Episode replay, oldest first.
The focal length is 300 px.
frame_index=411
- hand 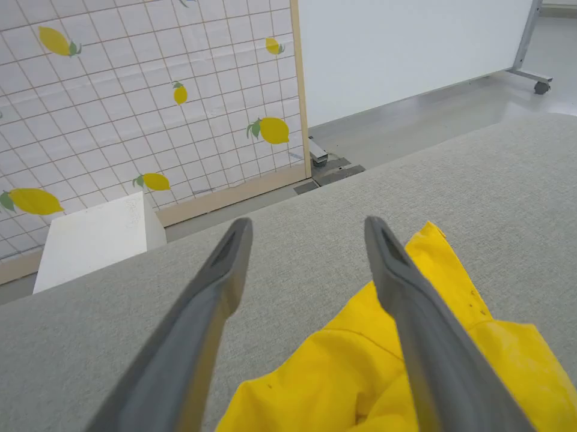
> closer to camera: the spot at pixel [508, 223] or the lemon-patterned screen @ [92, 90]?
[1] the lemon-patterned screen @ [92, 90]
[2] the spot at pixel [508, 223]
[2]
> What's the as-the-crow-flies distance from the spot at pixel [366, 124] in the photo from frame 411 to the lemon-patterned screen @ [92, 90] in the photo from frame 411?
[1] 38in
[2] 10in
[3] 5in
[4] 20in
[1]
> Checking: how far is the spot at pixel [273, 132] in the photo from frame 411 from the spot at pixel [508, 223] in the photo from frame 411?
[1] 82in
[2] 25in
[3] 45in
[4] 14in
[2]
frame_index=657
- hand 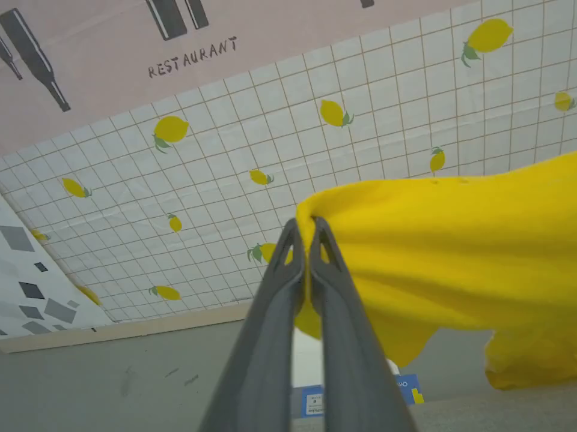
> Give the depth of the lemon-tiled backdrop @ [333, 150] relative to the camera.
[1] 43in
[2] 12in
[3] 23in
[3]
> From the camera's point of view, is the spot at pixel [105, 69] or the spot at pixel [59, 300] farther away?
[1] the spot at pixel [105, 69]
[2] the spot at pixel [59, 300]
[2]
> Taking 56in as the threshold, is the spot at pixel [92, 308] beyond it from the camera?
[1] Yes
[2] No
[2]
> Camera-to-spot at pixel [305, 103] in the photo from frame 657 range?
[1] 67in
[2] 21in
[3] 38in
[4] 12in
[2]
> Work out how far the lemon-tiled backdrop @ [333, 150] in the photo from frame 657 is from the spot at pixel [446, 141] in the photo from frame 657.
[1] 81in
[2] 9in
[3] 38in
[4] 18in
[2]
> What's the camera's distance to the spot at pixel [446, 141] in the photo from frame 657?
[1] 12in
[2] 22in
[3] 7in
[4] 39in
[2]
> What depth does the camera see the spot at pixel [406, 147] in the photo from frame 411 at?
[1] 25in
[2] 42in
[2]
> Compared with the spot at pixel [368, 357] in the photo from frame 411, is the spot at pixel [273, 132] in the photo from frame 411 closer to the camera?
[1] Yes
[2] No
[2]
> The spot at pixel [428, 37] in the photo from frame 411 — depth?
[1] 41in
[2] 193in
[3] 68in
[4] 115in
[1]
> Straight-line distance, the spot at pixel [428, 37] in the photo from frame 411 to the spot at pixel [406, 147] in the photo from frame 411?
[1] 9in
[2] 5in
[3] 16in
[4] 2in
[3]
